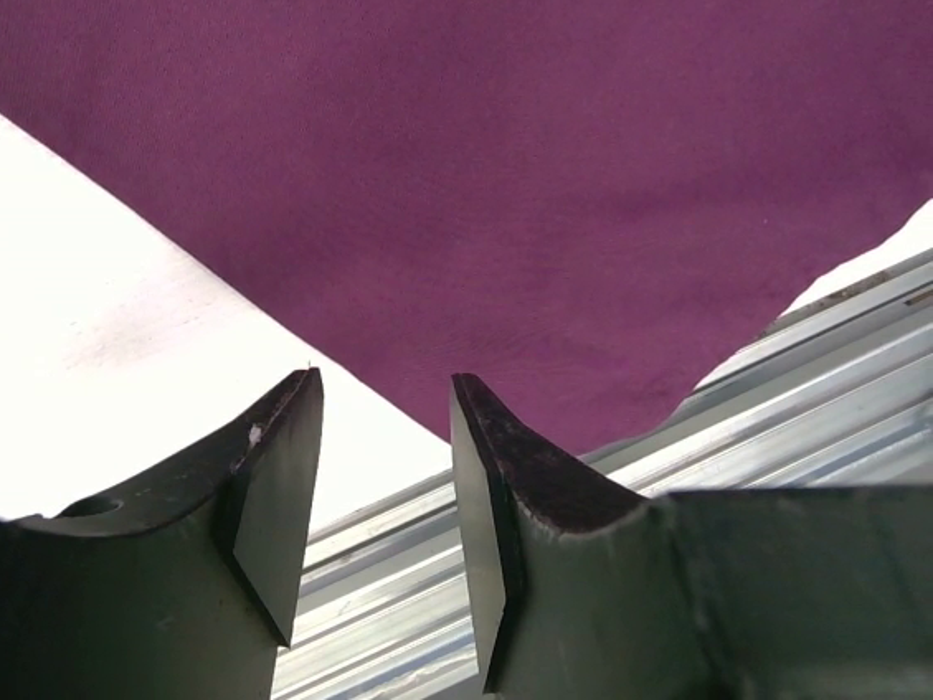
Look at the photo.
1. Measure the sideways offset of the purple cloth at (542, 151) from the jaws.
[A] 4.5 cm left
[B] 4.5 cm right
B
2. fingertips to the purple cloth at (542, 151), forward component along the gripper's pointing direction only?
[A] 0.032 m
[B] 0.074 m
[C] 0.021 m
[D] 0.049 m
B
